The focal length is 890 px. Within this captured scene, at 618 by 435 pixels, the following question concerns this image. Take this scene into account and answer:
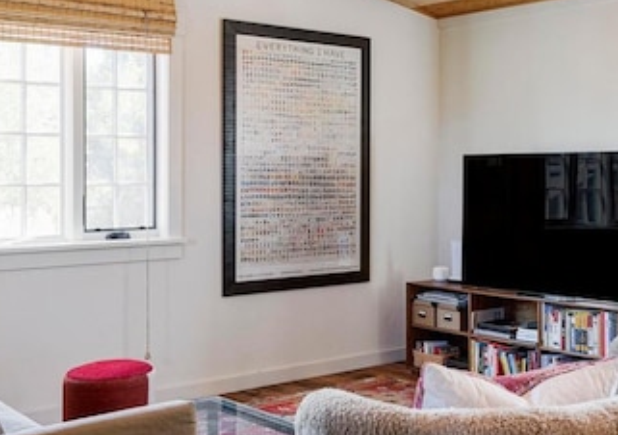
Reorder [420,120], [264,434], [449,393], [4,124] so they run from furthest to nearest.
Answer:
[420,120] → [4,124] → [264,434] → [449,393]

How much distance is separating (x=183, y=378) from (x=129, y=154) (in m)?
1.19

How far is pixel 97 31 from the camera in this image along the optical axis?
14.5 ft

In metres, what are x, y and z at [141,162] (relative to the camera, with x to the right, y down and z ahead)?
(-0.85, -0.28, 4.72)

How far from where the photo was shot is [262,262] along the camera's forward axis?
5048mm

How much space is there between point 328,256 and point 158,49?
154cm

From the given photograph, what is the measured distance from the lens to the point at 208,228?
4864 mm

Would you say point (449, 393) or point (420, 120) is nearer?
point (449, 393)

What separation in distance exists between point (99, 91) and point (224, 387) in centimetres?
168

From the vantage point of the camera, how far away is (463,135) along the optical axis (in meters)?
5.61

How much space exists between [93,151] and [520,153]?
2363 millimetres

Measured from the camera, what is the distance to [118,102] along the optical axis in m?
4.64

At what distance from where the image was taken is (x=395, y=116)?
5566 millimetres

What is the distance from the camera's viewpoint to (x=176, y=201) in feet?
15.5

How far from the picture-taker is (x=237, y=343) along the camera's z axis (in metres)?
4.98

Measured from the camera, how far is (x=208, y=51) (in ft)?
15.8

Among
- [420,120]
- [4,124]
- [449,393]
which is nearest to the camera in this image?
[449,393]

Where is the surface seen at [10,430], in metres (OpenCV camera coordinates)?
(-0.85, 0.61, 2.73)

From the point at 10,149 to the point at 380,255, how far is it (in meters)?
2.23

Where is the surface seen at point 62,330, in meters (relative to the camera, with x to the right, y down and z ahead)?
(-1.15, 0.53, 4.43)

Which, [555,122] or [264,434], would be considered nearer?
[264,434]

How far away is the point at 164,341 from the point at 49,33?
63.4 inches

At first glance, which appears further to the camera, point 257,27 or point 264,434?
point 257,27
